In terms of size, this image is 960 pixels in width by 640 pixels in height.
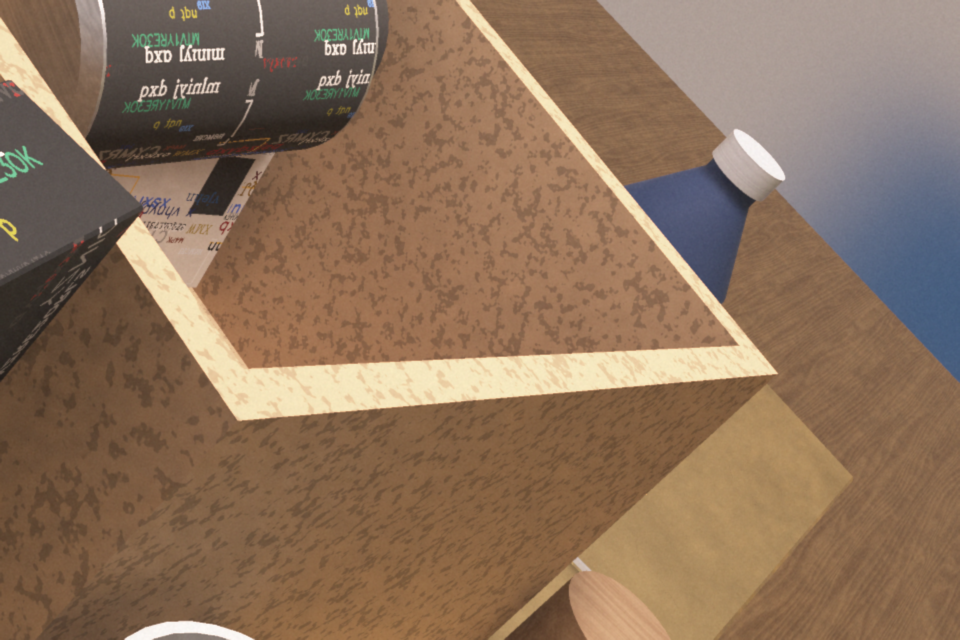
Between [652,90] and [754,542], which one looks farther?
[652,90]

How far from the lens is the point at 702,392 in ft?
1.866

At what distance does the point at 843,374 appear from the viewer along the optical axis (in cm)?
421.4

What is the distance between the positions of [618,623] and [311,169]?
0.214m

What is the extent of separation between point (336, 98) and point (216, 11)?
57 mm

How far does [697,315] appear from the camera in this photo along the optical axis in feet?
2.013

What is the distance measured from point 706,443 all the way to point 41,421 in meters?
0.669

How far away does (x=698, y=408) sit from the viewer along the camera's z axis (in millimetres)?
583

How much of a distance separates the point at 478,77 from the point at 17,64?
0.933 ft

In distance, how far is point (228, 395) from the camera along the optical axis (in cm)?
35.8

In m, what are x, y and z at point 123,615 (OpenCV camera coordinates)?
(-0.082, 0.068, 0.405)

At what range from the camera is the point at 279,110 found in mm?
503

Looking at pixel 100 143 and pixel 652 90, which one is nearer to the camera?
pixel 100 143

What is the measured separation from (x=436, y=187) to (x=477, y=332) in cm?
5.8

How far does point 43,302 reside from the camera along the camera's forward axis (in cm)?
35.4

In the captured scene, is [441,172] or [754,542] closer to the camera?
[441,172]

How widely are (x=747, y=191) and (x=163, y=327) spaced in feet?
1.377

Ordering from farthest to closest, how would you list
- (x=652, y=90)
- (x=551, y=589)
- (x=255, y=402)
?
1. (x=652, y=90)
2. (x=551, y=589)
3. (x=255, y=402)

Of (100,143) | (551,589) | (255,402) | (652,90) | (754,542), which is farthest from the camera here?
(652,90)

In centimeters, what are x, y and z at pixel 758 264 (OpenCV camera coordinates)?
(69.3, -13.8, 437.9)

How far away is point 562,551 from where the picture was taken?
630 millimetres

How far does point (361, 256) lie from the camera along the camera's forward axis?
68.6 centimetres

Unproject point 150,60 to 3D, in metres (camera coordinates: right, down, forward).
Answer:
(-0.085, -0.067, 0.456)
